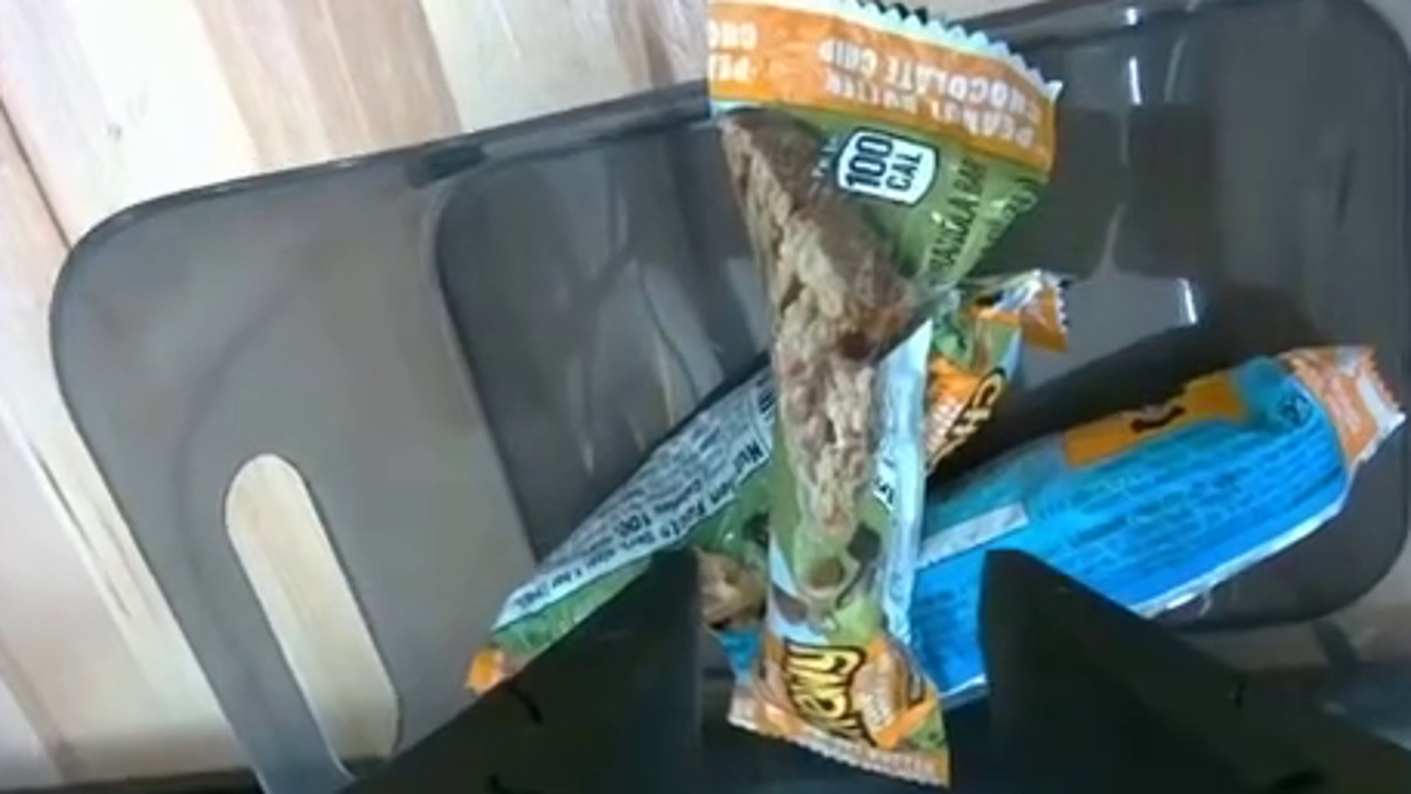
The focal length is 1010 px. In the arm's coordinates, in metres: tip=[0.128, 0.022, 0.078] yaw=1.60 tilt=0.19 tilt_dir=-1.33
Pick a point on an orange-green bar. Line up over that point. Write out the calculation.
Orange-green bar: pixel (847, 347)
Going straight down, the gripper lands at: (884, 484)
Gap right in the image ≈ -0.005 m
Gap up in the image ≈ 0.021 m
Image right, in the arm's axes = (cos(yaw), sin(yaw)) = (cos(1.60), sin(1.60)) = (-0.029, 1.000)
Image up, in the arm's axes = (-sin(yaw), cos(yaw)) = (-1.000, -0.029)
Move = gap right × image right + gap up × image up = -0.005 × (-0.029, 1.000) + 0.021 × (-1.000, -0.029) = (-0.021, -0.006) m
Target = tip + move = (0.128, 0.022) + (-0.021, -0.006) = (0.107, 0.016) m
Length of the move = √((-0.021)² + (-0.006)²) = 0.022 m
Already lined up (within 0.02 m)? 0.022 ≥ 0.02, so no
